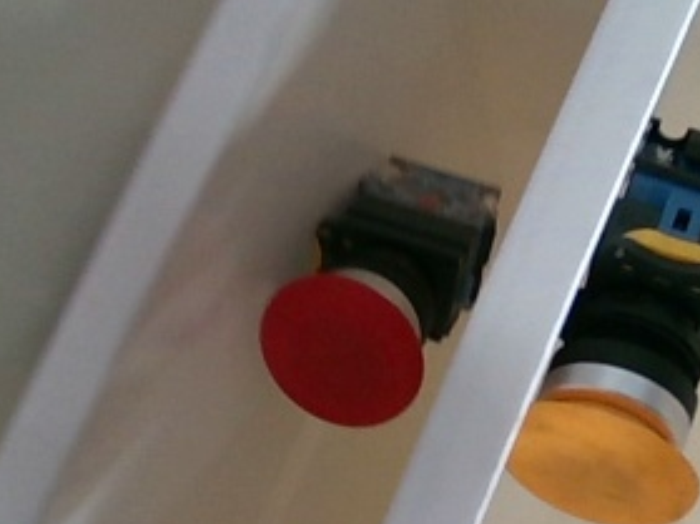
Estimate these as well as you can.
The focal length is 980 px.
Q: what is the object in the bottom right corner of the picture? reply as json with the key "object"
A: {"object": "orange push button"}
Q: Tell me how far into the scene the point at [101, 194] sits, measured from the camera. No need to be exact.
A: 26 cm, roughly.
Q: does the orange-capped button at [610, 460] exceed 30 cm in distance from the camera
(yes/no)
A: no
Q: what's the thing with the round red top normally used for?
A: pressing to stop a machine
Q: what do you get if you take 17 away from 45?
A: 28
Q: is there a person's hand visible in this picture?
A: no, no hand in view
